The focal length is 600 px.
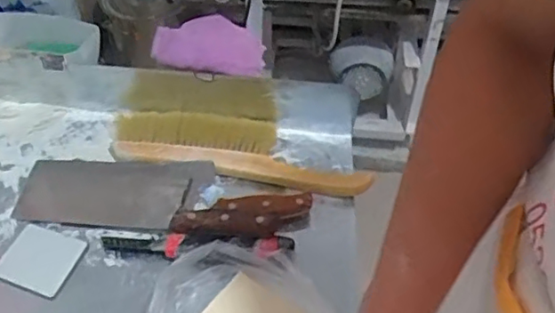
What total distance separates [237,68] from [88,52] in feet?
0.700

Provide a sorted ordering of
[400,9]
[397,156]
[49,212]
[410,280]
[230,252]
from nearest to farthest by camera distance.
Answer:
[410,280] → [230,252] → [49,212] → [400,9] → [397,156]

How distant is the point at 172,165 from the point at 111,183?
0.268ft

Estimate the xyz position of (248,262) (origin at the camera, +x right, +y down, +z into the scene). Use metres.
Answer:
(-0.033, 0.117, 0.676)

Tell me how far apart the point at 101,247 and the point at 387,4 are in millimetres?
1181

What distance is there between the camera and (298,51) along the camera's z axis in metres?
2.334

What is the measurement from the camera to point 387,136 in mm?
2040

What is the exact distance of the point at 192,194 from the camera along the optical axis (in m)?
0.764

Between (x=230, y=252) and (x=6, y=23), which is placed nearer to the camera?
(x=230, y=252)

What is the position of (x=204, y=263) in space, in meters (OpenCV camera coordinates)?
(-0.081, 0.117, 0.664)

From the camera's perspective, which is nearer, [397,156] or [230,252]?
[230,252]

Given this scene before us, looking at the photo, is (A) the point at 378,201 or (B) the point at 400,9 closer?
(A) the point at 378,201

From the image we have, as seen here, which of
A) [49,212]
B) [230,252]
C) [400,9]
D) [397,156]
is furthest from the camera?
[397,156]

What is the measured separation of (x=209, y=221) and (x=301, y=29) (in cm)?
172.7

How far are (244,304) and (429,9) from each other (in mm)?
1241

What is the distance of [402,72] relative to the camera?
6.546ft

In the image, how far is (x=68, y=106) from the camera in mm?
881

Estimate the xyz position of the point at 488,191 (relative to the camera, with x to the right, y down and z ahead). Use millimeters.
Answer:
(154, 25, 456)

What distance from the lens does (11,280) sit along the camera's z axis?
0.669 metres

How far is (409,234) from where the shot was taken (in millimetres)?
443

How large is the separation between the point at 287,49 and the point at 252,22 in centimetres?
69.0

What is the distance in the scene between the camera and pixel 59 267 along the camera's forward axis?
2.255ft

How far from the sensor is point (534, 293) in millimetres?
424
